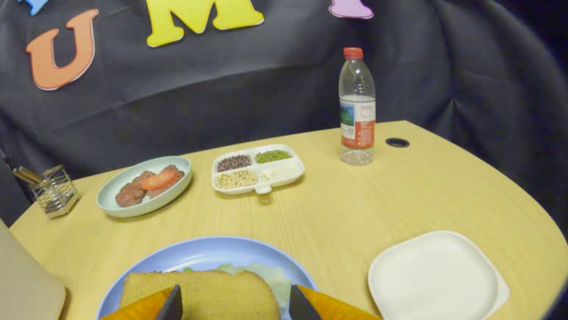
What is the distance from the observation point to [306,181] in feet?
1.31

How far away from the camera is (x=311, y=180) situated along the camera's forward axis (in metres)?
0.40

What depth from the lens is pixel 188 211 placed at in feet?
1.12

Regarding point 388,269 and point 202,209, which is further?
point 202,209

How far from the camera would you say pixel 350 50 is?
351mm

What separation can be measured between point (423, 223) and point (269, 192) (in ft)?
0.80

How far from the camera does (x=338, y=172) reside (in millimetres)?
419

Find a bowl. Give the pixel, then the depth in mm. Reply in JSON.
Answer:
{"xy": [110, 200], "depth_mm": 367}

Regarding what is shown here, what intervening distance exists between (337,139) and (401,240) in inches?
14.26

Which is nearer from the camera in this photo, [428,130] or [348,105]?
[348,105]

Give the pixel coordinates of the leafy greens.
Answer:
(272, 279)

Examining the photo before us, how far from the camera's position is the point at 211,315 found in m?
0.12

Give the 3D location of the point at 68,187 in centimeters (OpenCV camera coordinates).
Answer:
(-48.8, 5.5, 37.2)

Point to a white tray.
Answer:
(434, 282)

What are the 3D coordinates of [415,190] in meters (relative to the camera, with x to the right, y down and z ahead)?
(0.214, 0.048, 0.338)

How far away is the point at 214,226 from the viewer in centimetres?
30.3

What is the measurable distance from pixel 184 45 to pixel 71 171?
0.64 m

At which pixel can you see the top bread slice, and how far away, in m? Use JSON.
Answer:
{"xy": [206, 315], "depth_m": 0.123}

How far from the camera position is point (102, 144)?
24.02 inches

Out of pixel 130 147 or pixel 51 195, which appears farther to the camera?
pixel 130 147

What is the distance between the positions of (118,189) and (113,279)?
10.97 inches

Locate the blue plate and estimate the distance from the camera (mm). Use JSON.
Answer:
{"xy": [206, 251], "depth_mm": 226}
